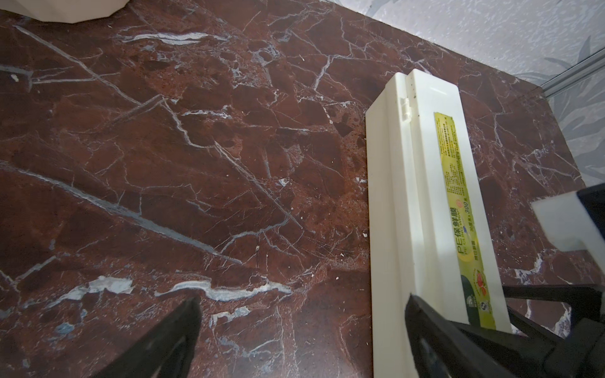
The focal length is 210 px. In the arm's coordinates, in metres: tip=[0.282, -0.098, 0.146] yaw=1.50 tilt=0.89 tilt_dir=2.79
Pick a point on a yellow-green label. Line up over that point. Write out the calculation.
Yellow-green label: at (461, 210)
Going straight down, the gripper lands at: (257, 291)
Gap right in the picture ≈ 0.189 m
Gap up in the picture ≈ 0.072 m
Picture right, in the arm's axes = (cos(yaw), sin(yaw)) = (cos(1.50), sin(1.50)) = (0.071, 0.997)
Picture up, in the arm's axes = (-sin(yaw), cos(yaw)) = (-0.997, 0.071)
Move = gap right · picture right + gap up · picture up = 0.189 · (0.071, 0.997) + 0.072 · (-0.997, 0.071) = (-0.058, 0.194) m
Target = tip + move = (0.282, -0.098) + (-0.058, 0.194) = (0.224, 0.096) m
Length of the move = √((-0.058)² + 0.194²) = 0.202 m
Lined up before moving (within 0.02 m)? 0.202 ≥ 0.02, so no
